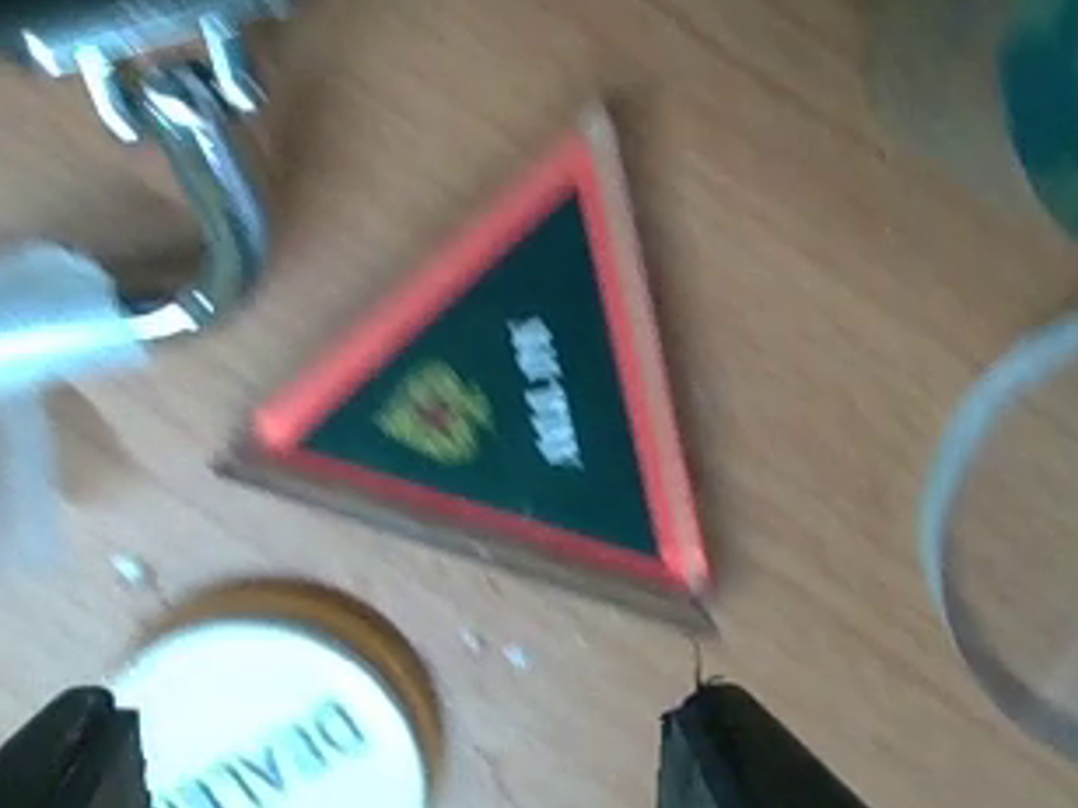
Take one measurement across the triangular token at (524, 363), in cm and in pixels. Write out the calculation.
Real size ≈ 6.1 cm
Edges: (461, 552), (605, 121)
Size in the image = √((605 − 461)² + (552 − 121)²) = 454 px
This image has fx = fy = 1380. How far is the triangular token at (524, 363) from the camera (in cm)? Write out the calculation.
Distance = focal length × real size / size in the image = 1380 × 6.1 / 454 = 18.5 cm
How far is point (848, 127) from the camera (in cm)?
17.2
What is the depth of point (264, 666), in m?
0.187
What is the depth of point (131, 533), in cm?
19.4
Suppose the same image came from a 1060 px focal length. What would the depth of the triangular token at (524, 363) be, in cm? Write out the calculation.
Distance = focal length × real size / size in the image = 1060 × 6.1 / 454 = 14.2 cm
